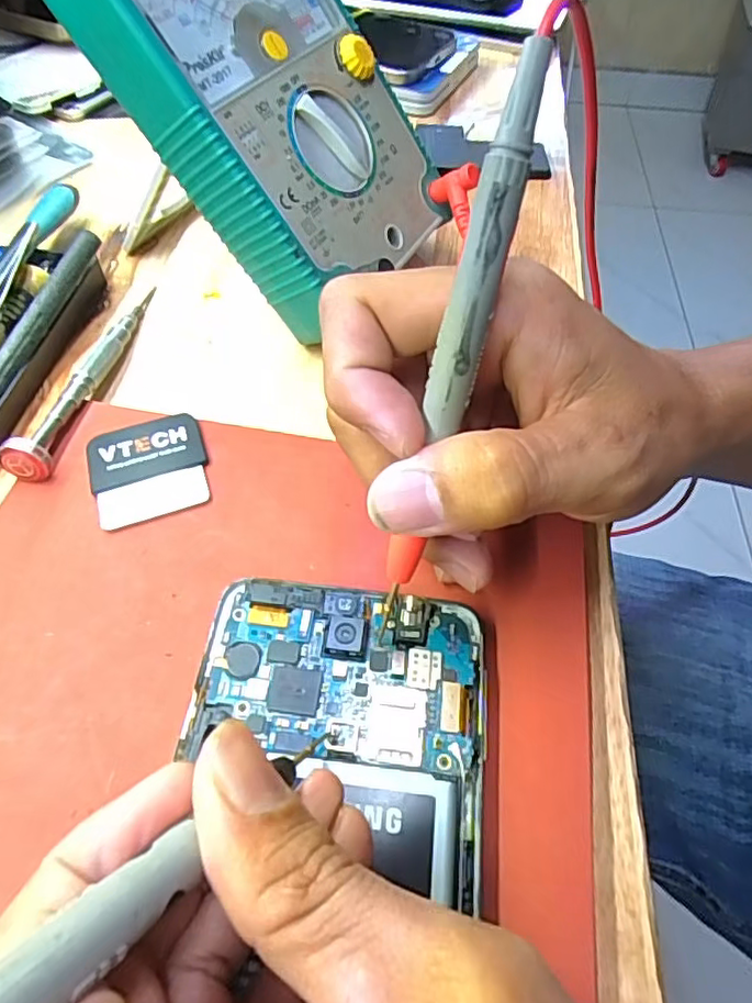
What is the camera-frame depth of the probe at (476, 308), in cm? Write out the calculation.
Opposite edges: (573, 0), (386, 626)
True span parallel to the image plane: about 15.7 cm
Apparent span = sqrt((573 - 386)^2 + (626 - 0)^2) = 653 px
Focal length: about 650 px
Depth = focal length * true span / apparent span = 650 * 15.7 / 653 = 15.6 cm
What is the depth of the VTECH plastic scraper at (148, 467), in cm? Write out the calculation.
Opposite edges: (90, 488), (207, 455)
True span parallel to the image plane: about 4.3 cm
Apparent span = sqrt((207 - 90)^2 + (488 - 455)^2) = 122 px
Depth = focal length * true span / apparent span = 650 * 4.3 / 122 = 22.9 cm
